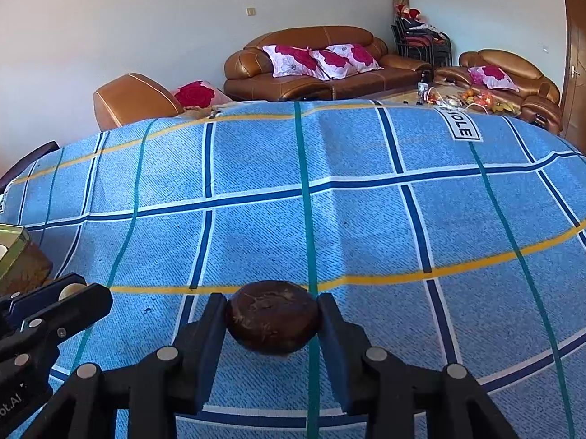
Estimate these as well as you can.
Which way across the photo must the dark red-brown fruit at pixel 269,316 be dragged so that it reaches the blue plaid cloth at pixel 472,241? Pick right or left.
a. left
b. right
b
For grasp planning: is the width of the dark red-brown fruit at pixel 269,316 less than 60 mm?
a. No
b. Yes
b
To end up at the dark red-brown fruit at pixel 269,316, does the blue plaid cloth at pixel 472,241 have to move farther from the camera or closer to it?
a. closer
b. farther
a
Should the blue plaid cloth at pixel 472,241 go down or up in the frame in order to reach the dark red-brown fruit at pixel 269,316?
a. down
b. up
a
